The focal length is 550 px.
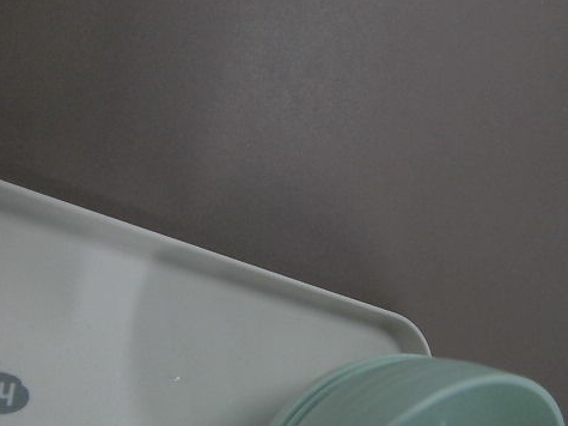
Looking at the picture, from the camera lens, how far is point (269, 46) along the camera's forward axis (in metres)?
0.279

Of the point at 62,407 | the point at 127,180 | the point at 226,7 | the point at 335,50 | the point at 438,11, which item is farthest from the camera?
the point at 438,11

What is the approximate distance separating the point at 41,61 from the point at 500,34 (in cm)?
26.0

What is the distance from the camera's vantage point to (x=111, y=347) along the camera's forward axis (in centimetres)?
23.5

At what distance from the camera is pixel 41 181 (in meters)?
0.233

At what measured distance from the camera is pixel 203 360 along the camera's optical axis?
0.250 meters

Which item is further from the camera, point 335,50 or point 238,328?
point 335,50

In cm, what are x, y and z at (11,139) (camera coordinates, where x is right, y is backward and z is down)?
(-10.9, -23.1, -2.9)

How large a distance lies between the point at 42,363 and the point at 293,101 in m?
0.165

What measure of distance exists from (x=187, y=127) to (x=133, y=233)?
0.056 metres

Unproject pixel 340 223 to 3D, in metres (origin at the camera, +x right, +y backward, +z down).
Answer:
(0.029, -0.287, 0.005)

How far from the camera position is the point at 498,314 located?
325 millimetres

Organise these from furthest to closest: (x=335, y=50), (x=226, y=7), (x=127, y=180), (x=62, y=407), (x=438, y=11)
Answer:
(x=438, y=11) → (x=335, y=50) → (x=226, y=7) → (x=127, y=180) → (x=62, y=407)

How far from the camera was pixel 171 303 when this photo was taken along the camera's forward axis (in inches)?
9.72

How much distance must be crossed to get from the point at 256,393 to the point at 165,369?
0.045 meters

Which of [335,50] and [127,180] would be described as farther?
[335,50]

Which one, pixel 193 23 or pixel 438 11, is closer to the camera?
pixel 193 23

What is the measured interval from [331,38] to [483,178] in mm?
122

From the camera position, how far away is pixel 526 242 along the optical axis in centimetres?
33.8

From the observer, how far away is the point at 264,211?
27.1cm

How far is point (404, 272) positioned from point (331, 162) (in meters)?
0.073

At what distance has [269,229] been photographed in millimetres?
271

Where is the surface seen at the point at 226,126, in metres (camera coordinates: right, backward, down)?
(-0.027, -0.267, -0.041)
